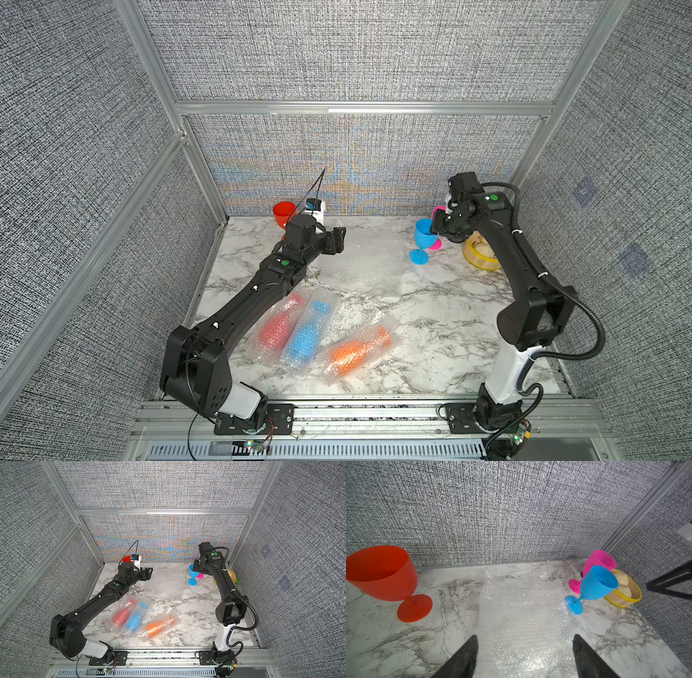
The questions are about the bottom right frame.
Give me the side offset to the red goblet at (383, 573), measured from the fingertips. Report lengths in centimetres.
27 cm left.
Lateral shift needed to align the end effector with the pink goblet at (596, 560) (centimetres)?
24 cm right.
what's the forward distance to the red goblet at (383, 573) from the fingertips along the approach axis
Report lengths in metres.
0.15 m.
